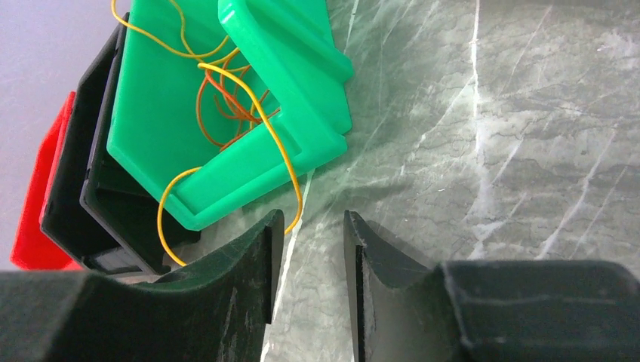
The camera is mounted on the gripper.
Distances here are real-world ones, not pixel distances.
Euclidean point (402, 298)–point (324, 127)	9.3 centimetres
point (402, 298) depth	4.6 centimetres
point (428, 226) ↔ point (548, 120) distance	5.6 centimetres
